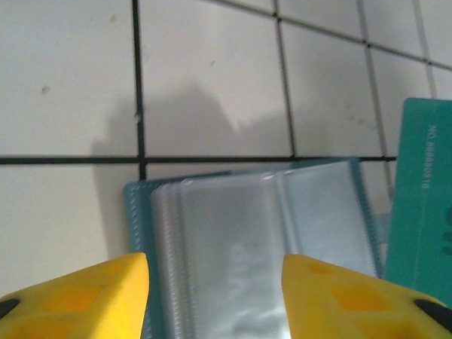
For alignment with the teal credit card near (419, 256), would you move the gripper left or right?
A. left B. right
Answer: B
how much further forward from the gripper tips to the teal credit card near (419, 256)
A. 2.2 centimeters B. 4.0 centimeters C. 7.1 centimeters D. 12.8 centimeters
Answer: A
